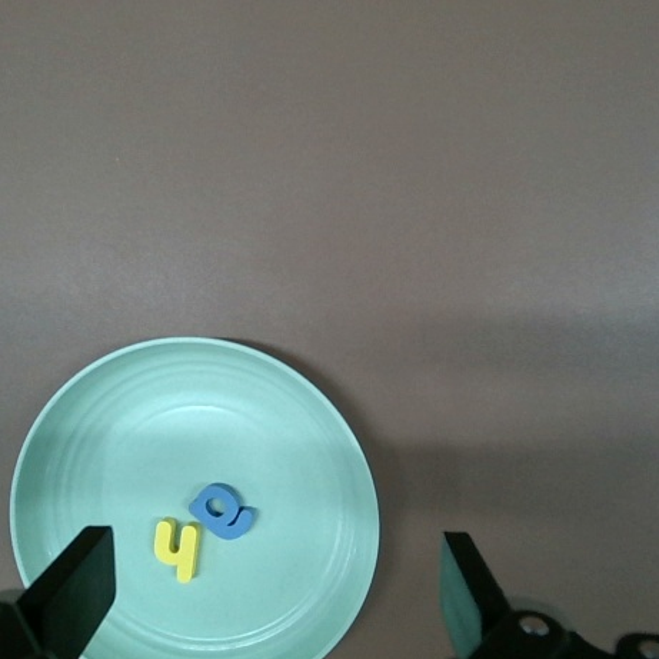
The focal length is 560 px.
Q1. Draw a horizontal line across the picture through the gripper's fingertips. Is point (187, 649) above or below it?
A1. below

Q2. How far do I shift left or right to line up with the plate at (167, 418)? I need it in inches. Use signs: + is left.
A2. +2.8

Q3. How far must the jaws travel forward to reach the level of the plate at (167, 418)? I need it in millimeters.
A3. 149

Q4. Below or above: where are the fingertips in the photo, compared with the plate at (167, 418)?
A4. below

